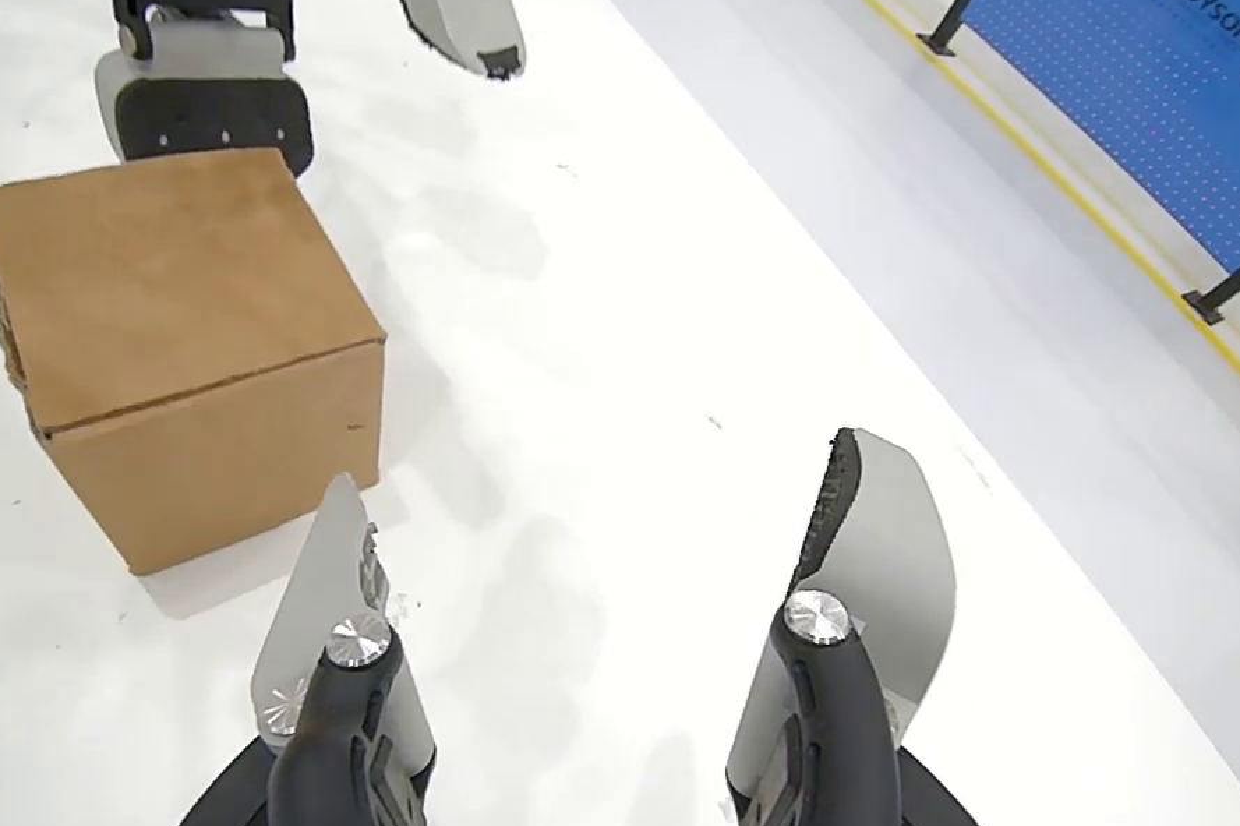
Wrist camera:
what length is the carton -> 109mm.
